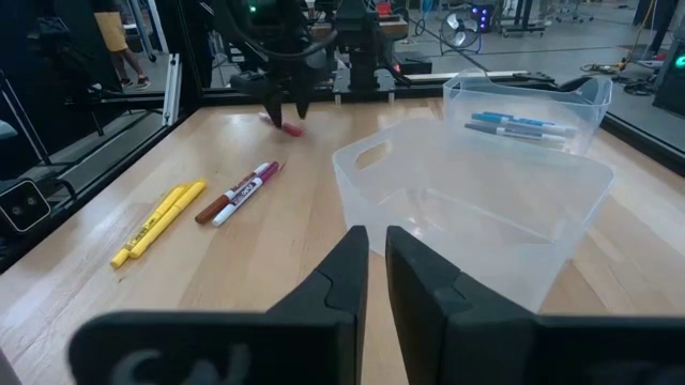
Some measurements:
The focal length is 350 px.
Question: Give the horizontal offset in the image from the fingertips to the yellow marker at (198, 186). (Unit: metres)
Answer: 0.190 m left.

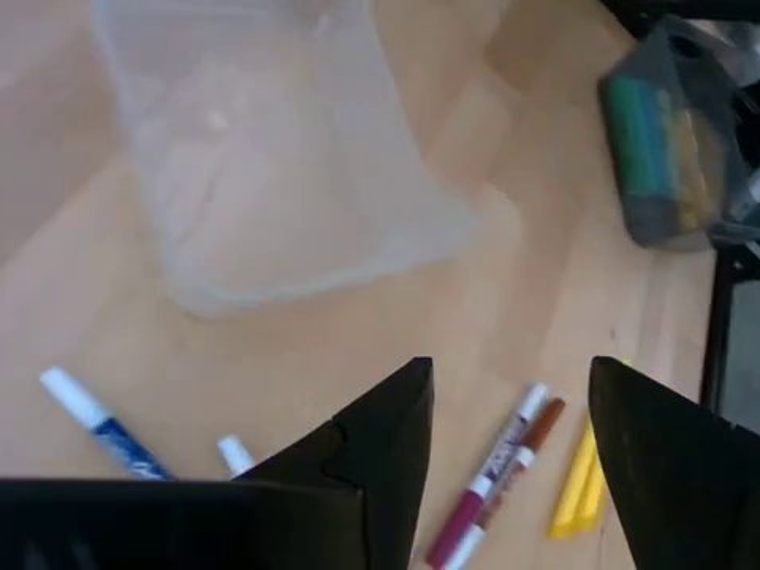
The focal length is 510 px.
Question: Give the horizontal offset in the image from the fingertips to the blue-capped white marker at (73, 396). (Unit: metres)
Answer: 0.167 m left.

